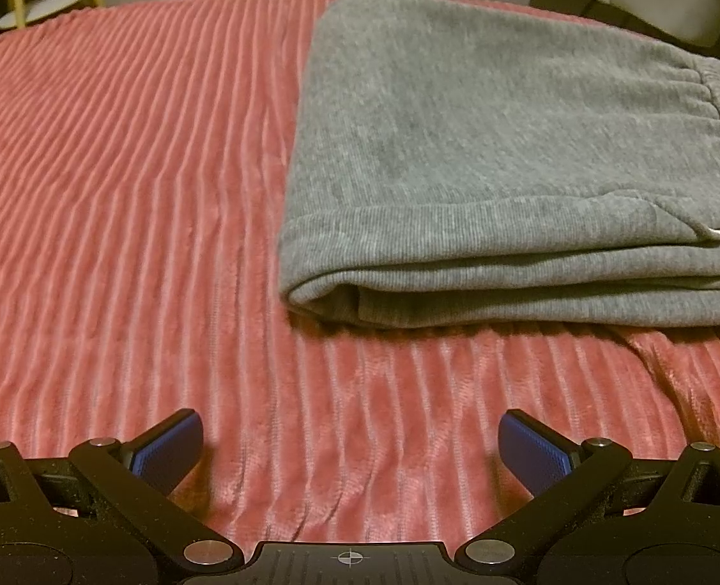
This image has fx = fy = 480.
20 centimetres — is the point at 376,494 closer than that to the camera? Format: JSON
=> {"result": true}
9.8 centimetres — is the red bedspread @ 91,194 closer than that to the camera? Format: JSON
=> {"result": false}
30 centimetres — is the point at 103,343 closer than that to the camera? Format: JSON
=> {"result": true}
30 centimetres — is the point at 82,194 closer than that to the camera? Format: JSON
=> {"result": true}
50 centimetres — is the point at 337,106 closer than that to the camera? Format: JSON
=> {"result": true}
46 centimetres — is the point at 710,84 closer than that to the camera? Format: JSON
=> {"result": true}
